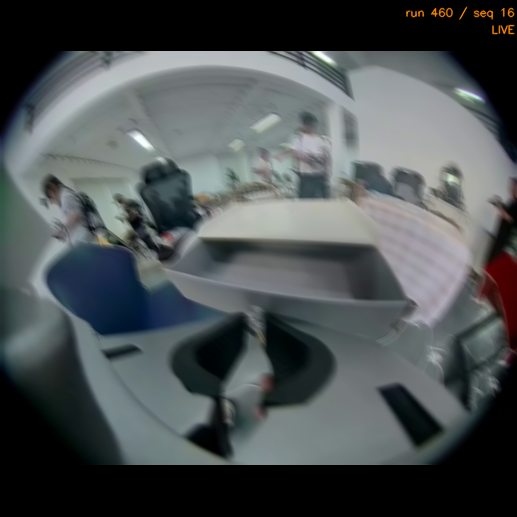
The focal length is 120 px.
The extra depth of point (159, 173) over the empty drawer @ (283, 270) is 0.688 m.
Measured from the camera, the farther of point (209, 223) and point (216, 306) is point (209, 223).
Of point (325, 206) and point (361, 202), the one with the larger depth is point (361, 202).
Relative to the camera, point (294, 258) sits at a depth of 0.166 m.
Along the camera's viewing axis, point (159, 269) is 1.639 m out.
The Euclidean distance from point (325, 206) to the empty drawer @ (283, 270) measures 0.112 m.
